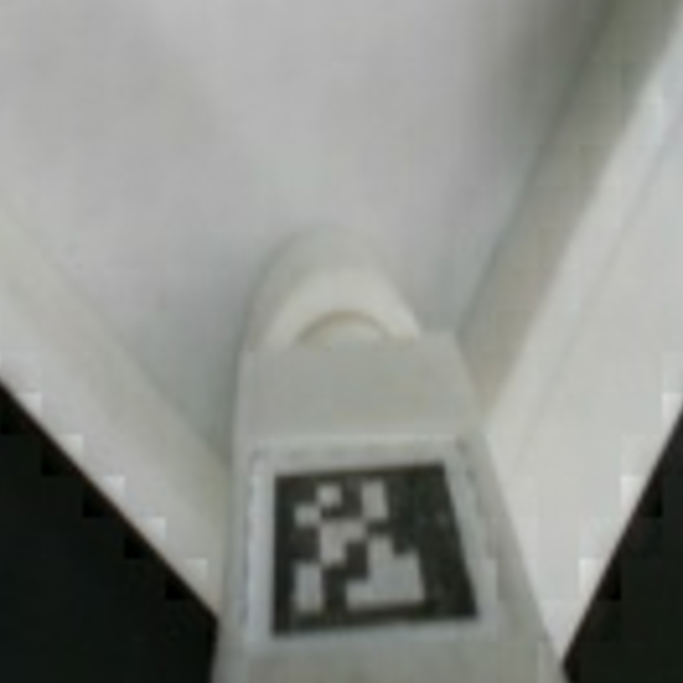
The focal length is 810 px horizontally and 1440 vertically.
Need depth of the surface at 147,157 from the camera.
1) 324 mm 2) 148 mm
2
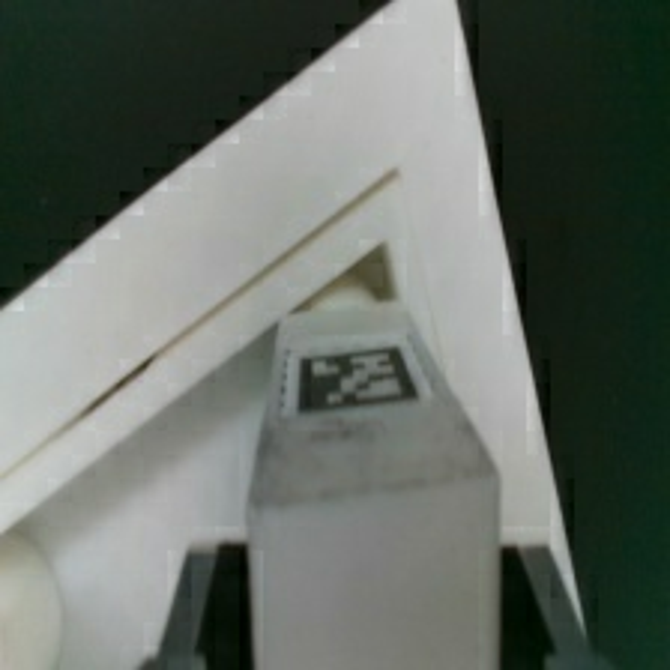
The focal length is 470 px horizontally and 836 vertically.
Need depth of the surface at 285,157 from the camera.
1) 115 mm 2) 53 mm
1
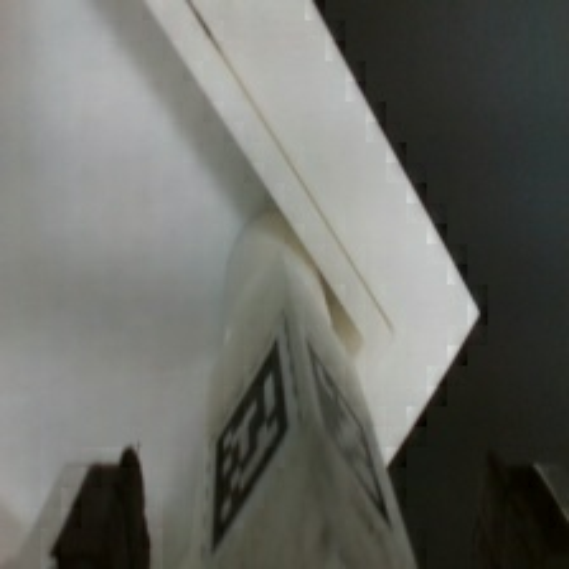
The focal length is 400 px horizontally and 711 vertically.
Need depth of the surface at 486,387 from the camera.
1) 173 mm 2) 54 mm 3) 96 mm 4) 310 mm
1
